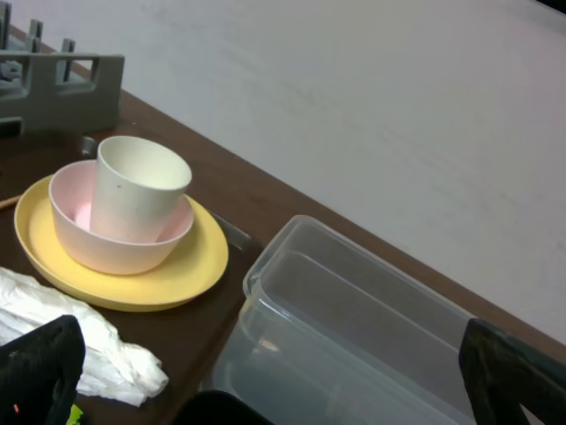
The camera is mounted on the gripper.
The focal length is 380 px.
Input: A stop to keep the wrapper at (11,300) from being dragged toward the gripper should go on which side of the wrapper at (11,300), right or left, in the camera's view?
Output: Right.
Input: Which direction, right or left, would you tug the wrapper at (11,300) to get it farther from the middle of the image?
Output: Left.
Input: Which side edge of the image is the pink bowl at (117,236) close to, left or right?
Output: Left.
